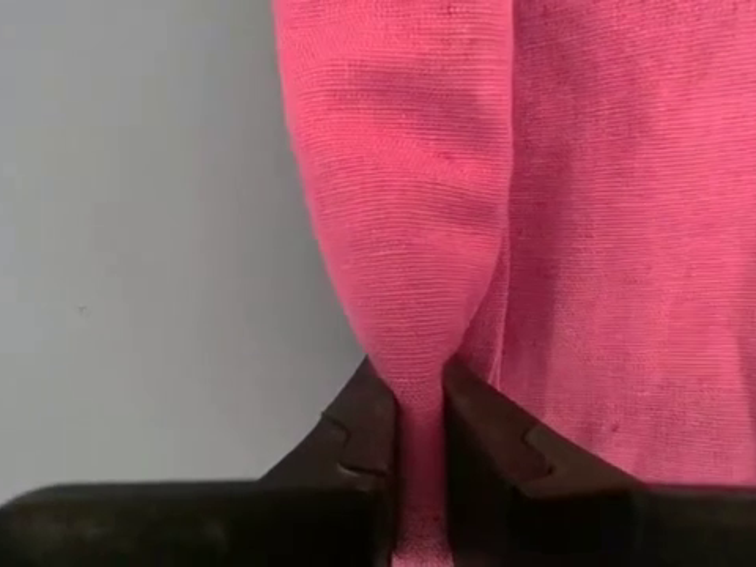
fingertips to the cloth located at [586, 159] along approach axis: 1.9 centimeters
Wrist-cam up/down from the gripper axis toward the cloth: Up
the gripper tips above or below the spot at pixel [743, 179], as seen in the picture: Below
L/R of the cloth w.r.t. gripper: Right
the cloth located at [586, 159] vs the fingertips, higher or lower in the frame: Higher
